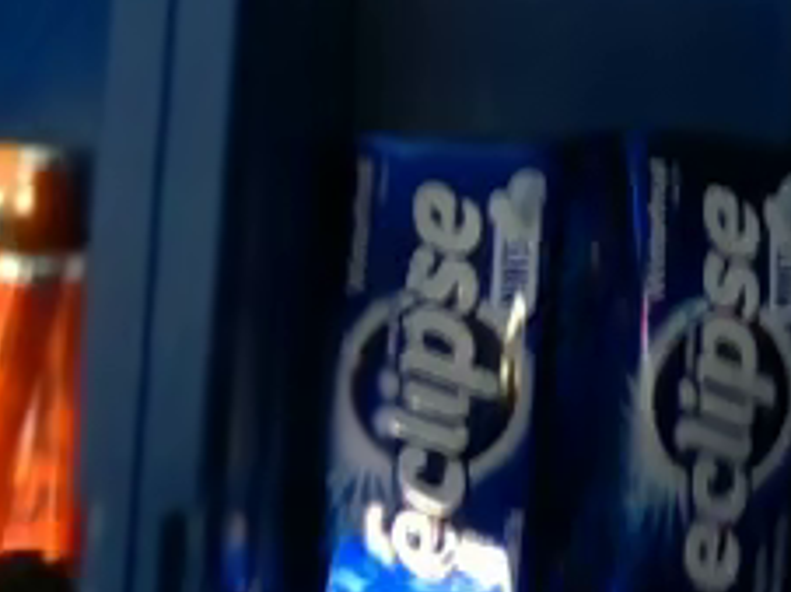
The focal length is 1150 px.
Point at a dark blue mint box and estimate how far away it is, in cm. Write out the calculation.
Position in the image: (432, 390)
Edges: (335, 368), (534, 382)
Apparent span = √((534 − 335)² + (382 − 368)²) = 199 px
Actual span ≈ 3.1 cm
Depth = focal length × actual span / apparent span = 1150 × 3.1 / 199 = 17.9 cm
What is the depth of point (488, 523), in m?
0.180
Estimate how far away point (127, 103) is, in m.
0.127
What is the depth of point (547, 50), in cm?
20.6
